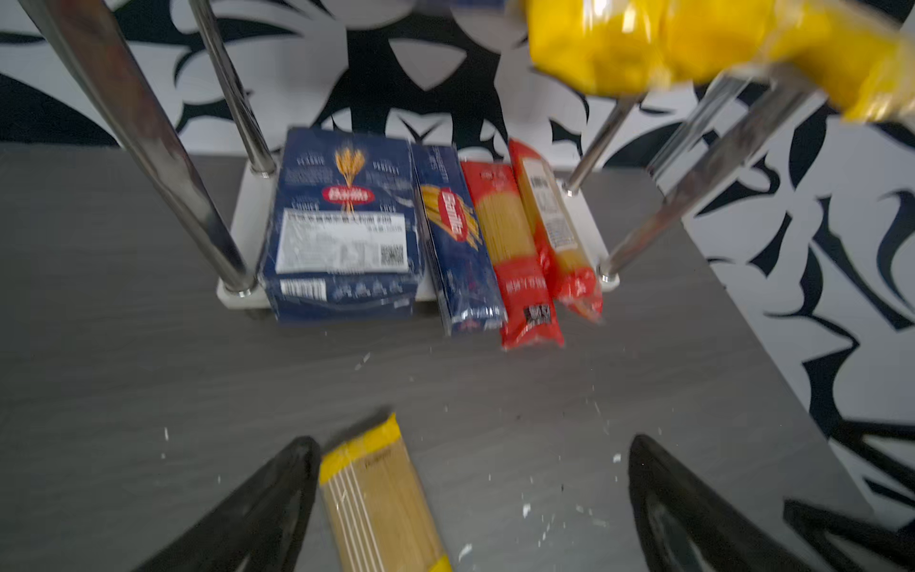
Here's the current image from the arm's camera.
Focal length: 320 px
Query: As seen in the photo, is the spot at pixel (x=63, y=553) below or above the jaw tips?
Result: Below.
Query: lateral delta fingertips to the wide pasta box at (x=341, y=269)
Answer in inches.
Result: 4.5 inches left.
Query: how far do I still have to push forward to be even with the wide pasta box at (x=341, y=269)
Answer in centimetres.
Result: 20.7 centimetres.
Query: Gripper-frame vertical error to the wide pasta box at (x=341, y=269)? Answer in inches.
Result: 1.6 inches down.
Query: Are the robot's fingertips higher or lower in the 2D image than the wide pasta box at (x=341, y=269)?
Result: Lower.
